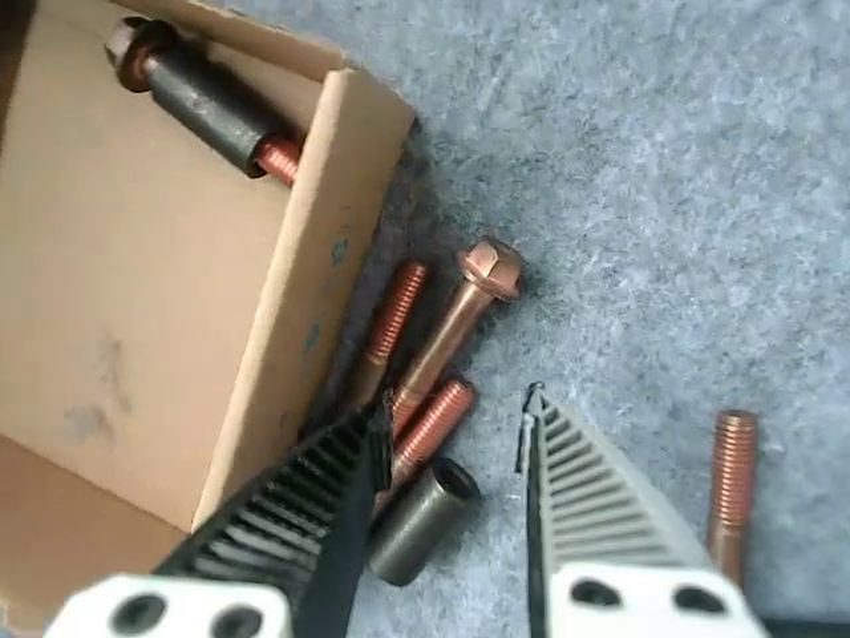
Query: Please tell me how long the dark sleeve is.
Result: roughly 3.8 cm
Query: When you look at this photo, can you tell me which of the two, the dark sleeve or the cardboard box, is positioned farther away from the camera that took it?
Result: the dark sleeve
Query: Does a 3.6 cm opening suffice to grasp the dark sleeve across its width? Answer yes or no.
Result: yes
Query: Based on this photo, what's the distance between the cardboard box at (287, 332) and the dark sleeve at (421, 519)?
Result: roughly 6.7 cm
